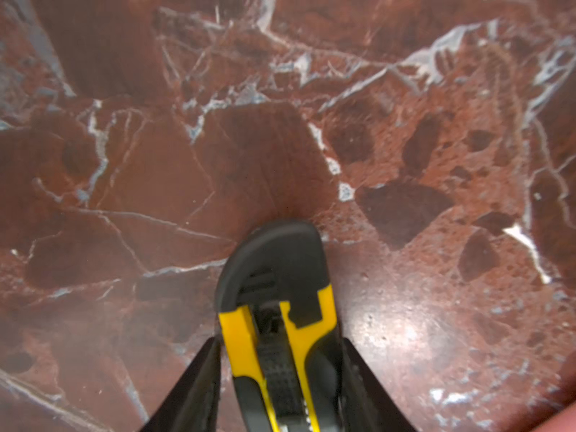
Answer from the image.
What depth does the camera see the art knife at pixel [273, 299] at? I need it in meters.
Depth: 0.076 m.
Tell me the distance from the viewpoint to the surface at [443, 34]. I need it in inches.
2.9 in from the camera.
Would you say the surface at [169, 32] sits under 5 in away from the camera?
Yes
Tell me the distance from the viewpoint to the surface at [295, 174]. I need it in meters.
The surface at [295, 174] sits about 0.083 m away.
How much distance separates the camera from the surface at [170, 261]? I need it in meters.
Maybe 0.090 m.
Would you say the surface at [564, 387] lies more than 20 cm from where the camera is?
No
